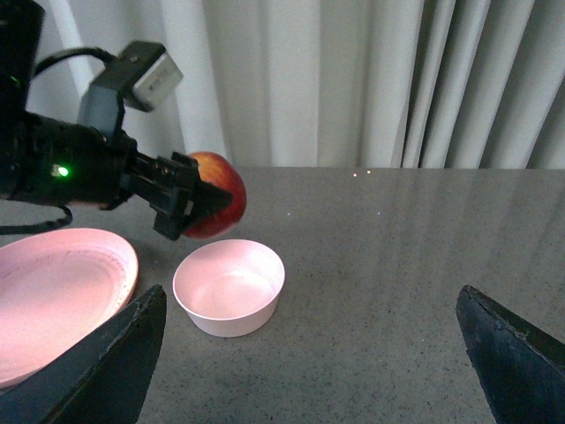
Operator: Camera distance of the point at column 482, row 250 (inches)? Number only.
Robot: 19.4
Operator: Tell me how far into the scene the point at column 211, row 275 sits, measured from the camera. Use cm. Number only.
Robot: 43.3
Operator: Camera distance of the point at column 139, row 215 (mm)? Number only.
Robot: 573
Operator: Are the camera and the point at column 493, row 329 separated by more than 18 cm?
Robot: Nope
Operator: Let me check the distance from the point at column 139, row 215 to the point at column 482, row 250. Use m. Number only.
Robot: 0.525
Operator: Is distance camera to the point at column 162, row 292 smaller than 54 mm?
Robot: Nope
